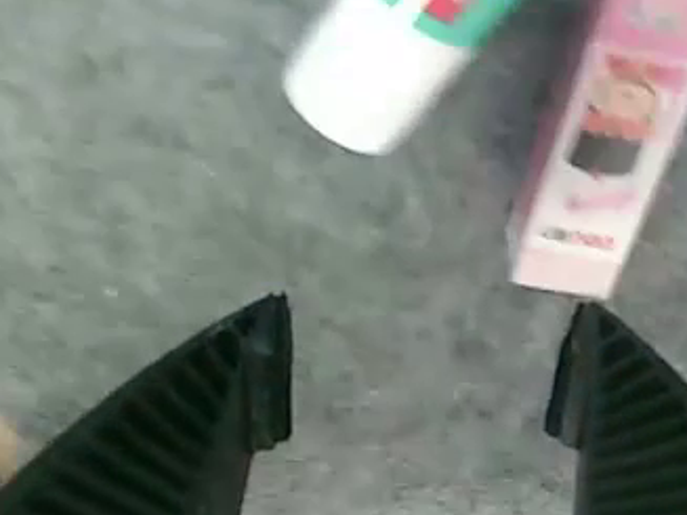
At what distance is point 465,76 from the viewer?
147 millimetres

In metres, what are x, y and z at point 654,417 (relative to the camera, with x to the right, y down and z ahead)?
(0.035, 0.018, 0.106)

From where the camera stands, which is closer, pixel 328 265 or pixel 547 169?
pixel 547 169

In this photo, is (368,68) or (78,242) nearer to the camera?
(368,68)

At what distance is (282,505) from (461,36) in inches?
4.97

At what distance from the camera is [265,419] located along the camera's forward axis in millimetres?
120

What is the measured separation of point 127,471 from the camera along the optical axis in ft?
0.324

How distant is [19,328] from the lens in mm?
194

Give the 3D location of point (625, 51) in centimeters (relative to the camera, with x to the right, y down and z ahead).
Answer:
(3.9, -2.8, 12.7)

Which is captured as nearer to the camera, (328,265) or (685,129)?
(685,129)

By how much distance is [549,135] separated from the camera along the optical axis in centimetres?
14.3

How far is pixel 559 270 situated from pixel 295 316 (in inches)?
2.17

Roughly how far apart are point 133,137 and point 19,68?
21 mm

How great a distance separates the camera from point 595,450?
10.2cm

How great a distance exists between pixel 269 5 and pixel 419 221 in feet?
0.150

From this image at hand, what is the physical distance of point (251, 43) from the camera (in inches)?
5.86

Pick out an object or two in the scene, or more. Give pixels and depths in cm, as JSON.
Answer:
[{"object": "small pink rectangular box", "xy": [633, 97], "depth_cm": 13.0}]

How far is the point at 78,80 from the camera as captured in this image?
0.158m
